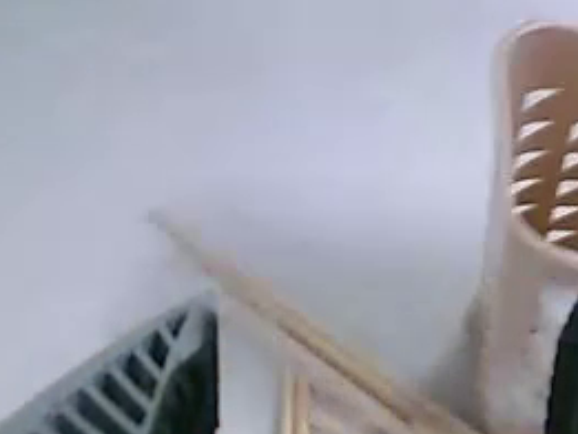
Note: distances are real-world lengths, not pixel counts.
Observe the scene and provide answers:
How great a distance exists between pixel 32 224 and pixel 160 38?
0.10 m

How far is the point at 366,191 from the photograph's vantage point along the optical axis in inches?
15.36

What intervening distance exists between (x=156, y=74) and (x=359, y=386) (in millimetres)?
154

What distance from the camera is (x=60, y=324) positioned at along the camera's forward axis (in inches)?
14.61

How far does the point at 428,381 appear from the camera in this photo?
35.8 cm

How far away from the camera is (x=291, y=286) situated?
1.227 ft

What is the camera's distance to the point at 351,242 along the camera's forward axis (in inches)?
15.00

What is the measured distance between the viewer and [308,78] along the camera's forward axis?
0.41m

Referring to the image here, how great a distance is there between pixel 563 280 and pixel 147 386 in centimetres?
14.1

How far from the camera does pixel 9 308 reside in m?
0.38

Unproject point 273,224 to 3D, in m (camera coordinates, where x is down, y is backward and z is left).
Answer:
(0.003, -0.385, 0.006)

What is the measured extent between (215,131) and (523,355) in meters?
0.17

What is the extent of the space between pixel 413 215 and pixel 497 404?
0.09 m

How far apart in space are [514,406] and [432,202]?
0.10 meters

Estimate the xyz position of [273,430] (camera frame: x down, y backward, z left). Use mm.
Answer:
(72, -352, 5)

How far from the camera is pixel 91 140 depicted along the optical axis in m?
0.40

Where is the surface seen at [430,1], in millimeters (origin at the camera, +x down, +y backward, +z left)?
(-92, -427, -61)

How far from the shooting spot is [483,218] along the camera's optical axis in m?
0.39
